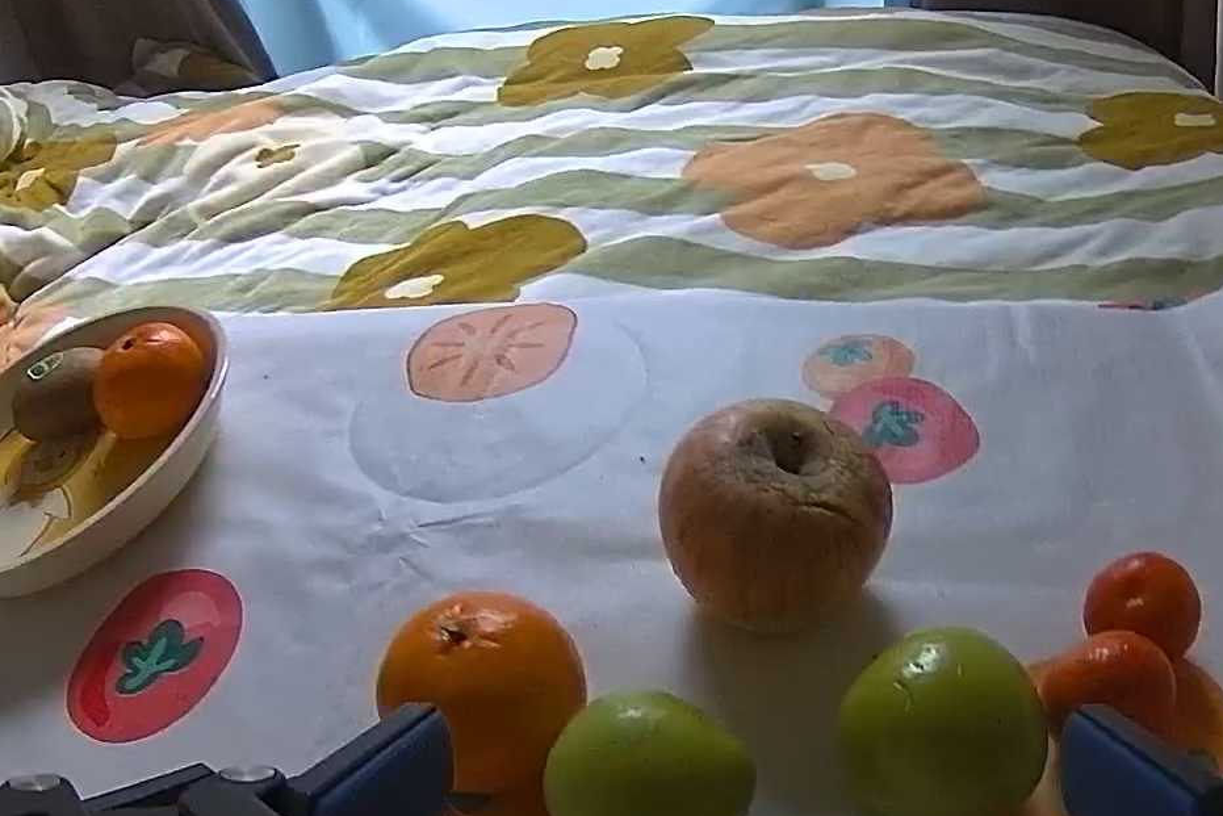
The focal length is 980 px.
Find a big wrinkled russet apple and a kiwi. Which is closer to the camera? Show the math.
Big wrinkled russet apple: pixel (774, 510), depth: about 27.4 cm
Kiwi: pixel (55, 389), depth: about 39.4 cm
Comparison: 27.4 < 39.4
Closer to the camera: big wrinkled russet apple
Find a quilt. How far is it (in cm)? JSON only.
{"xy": [737, 108], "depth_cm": 106.1}
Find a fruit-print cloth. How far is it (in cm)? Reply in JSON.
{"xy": [526, 492], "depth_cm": 37.1}
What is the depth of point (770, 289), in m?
0.789
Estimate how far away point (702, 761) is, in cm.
23.2
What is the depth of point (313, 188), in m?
1.051
